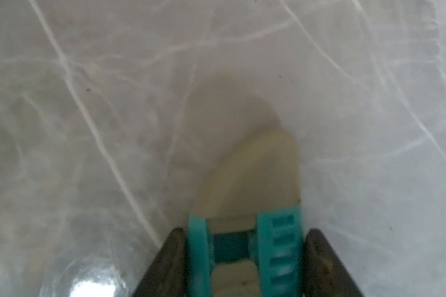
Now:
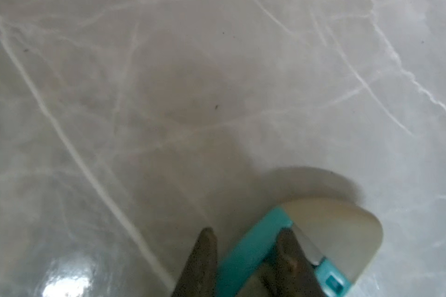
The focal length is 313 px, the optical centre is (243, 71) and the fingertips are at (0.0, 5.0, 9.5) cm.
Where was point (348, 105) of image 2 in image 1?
[410, 156]
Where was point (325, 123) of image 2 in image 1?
[384, 175]
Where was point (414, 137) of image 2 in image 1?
out of view
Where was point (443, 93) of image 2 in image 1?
out of view
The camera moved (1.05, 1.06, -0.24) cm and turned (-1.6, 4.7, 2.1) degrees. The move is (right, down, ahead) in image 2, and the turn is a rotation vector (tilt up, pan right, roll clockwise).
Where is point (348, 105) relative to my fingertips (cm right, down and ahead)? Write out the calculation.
In image 1: (410, 156)
Lens distortion: small
With the camera's turn undone = (410, 156) rotated by (1.6, -4.7, -2.1) degrees = (380, 138)
Shift in y = 138 − 105 = 33 px
Pixels from centre = 138 − 71 = 67 px
Depth = (focal length × move down − pixels from centre × move ahead) / shift = (313 × 1.06 − 67 × (-0.24)) / 33 = (331.78 − (-16.08)) / 33 = 347.86 / 33 = 10.5 cm
Right of the camera = (x − centre x) × depth / focal length = (348 − 243) × 10.5 / 313 = 3.5 cm
Down from the camera = (y − centre y) × depth / focal length = (105 − 71) × 10.5 / 313 = 1.1 cm
From the fingertips = (right, down, depth) − fingertips = (3.5, 1.1, 10.5) − (0.0, 5.0, 9.5) = (3.5, -3.9, 1.0) cm
Would closing now pinch that exact spot? no
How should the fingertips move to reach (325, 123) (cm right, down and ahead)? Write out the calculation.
In image 1: (384, 175)
Lens distortion: small, but non-square pixels can throw off triangulation
Depth ≈ 11.2 cm
Right of the camera ≈ 2.9 cm
Down from the camera ≈ 1.7 cm
From the fingertips = (right, down, depth) − fingertips = (2.9, 1.7, 11.2) − (0.0, 5.0, 9.5) = (2.9, -3.3, 1.7) cm
Would closing now pinch that exact spot? no
